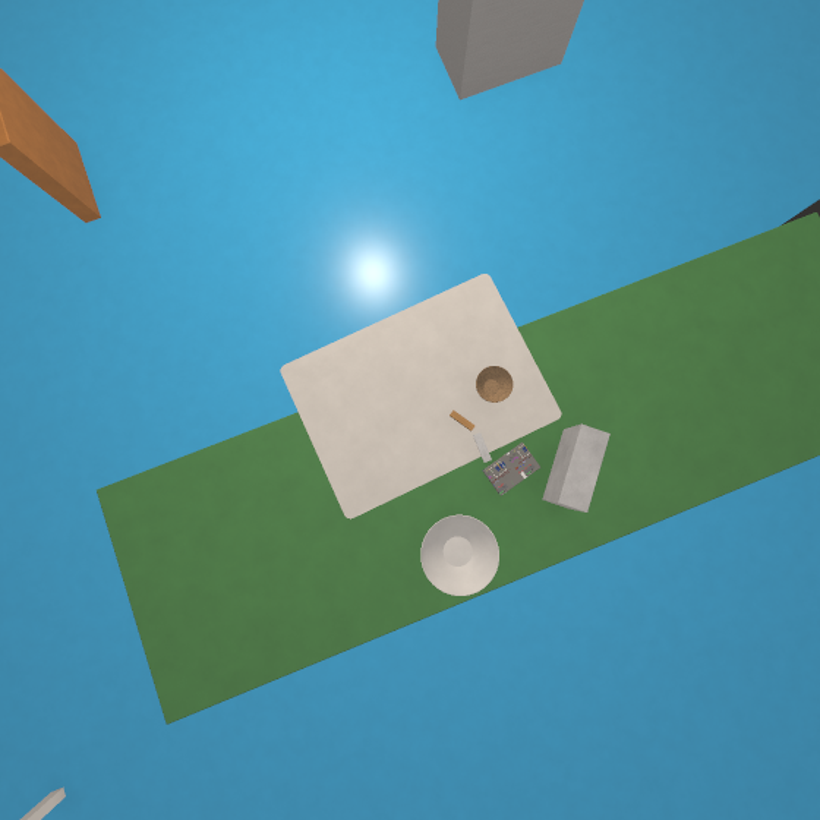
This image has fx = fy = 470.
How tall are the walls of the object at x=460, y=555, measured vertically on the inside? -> 4.4cm
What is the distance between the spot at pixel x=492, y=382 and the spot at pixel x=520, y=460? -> 18.5cm
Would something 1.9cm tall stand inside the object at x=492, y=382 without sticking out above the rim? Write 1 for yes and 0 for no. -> 1
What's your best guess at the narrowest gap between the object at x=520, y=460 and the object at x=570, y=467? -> 2.7cm
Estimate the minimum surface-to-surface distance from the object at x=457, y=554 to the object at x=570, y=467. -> 13.6cm
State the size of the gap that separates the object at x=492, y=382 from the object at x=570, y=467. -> 14.6cm
